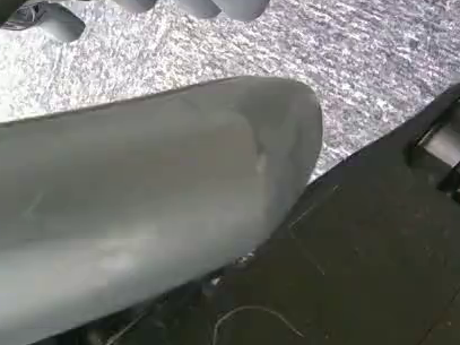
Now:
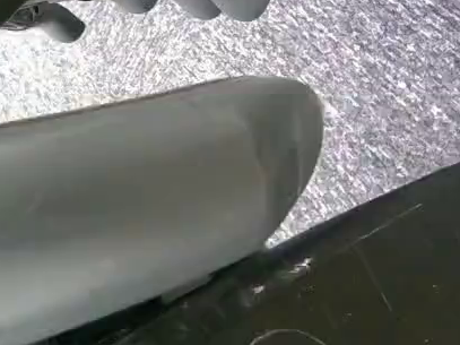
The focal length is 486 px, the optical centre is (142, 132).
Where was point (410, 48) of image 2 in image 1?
[345, 52]
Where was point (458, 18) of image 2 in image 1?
[379, 18]
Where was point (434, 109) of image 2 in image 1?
[380, 102]
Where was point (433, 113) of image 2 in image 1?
[380, 106]
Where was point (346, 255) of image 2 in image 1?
[282, 239]
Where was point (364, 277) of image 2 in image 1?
[300, 254]
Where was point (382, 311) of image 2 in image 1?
[318, 277]
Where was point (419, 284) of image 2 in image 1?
[345, 250]
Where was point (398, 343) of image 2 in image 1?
[334, 299]
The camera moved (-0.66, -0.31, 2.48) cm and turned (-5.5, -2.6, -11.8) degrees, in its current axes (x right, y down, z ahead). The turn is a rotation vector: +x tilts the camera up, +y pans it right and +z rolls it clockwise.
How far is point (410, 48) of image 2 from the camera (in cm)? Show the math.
Match in image 1: (345, 52)
Lens distortion: small
Without the rotation = (345, 52) rotated by (5.5, 2.6, 11.8) degrees = (392, 49)
Parallax in x = 392 - 410 = -18 px
Pixels from centre = 392 - 142 = 250 px
Depth = (focal length * move right - pixels from centre * move ahead) / parallax = (486 * (-0.66) - 250 * 2.48) / (-18) = (-320.76 - 620) / (-18) = -940.76 / (-18) = 52.3 cm
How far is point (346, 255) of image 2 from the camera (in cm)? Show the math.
Match in image 1: (282, 239)
Lens distortion: small
Without the rotation = (282, 239) rotated by (5.5, 2.6, 11.8) degrees = (283, 221)
Parallax in x = 283 - 346 = -63 px
Pixels from centre = 283 - 142 = 141 px
Depth = (focal length * move right - pixels from centre * move ahead) / parallax = (486 * (-0.66) - 141 * 2.48) / (-63) = (-320.76 - 349.68) / (-63) = -670.44 / (-63) = 10.6 cm
